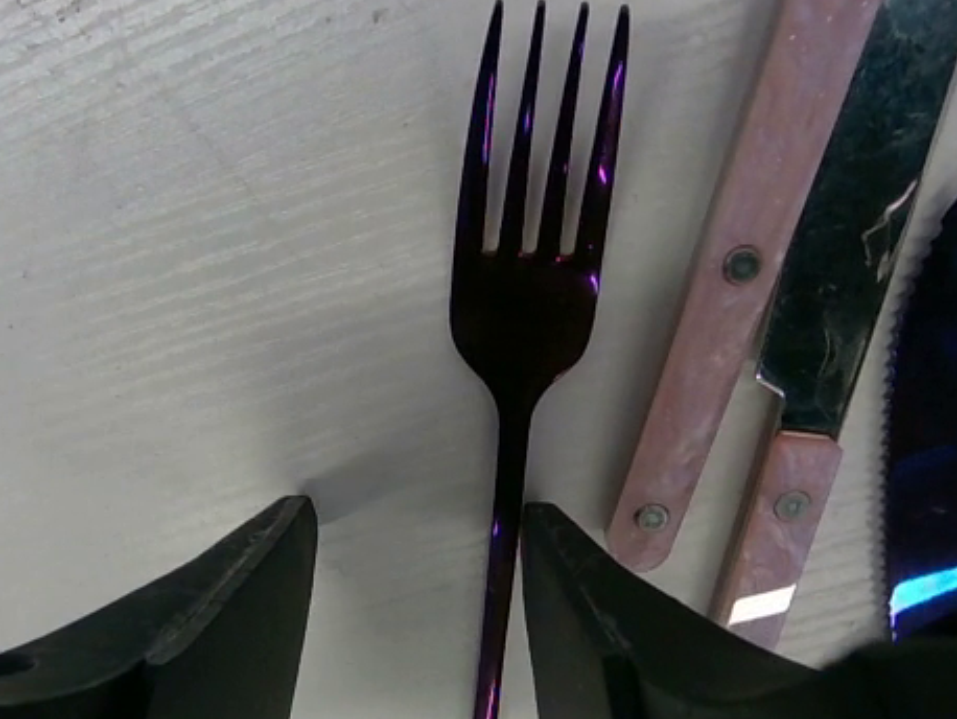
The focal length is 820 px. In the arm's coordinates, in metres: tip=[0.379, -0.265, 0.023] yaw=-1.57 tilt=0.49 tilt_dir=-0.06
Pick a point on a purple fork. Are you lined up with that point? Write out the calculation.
Purple fork: pixel (535, 308)
Going straight down, the gripper lands at: (417, 518)
Error right in the image ≈ 0.019 m
Error up in the image ≈ 0.040 m
Image right, in the arm's axes = (cos(yaw), sin(yaw)) = (cos(-1.57), sin(-1.57)) = (0.001, -1.000)
Image up, in the arm's axes = (-sin(yaw), cos(yaw)) = (1.000, 0.001)
Move = error right × image right + error up × image up = 0.019 × (0.001, -1.000) + 0.040 × (1.000, 0.001) = (0.040, -0.019) m
New position = tip + move = (0.379, -0.265) + (0.040, -0.019) = (0.419, -0.284) m
Distance to move = √(0.040² + (-0.019)²) = 0.044 m
Lined up (within 0.02 m)? 0.044 ≥ 0.02, so no
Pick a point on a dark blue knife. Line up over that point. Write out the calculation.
Dark blue knife: pixel (941, 433)
Going straight down, the gripper lands at: (417, 518)
Error right in the image ≈ 0.089 m
Error up in the image ≈ 0.019 m
Image right, in the arm's axes = (cos(yaw), sin(yaw)) = (cos(-1.57), sin(-1.57)) = (0.001, -1.000)
Image up, in the arm's axes = (-sin(yaw), cos(yaw)) = (1.000, 0.001)
Move = error right × image right + error up × image up = 0.089 × (0.001, -1.000) + 0.019 × (1.000, 0.001) = (0.019, -0.089) m
New position = tip + move = (0.379, -0.265) + (0.019, -0.089) = (0.398, -0.354) m
Distance to move = √(0.019² + (-0.089)²) = 0.091 m
Lined up before the move (within 0.02 m)? 0.091 ≥ 0.02, so no
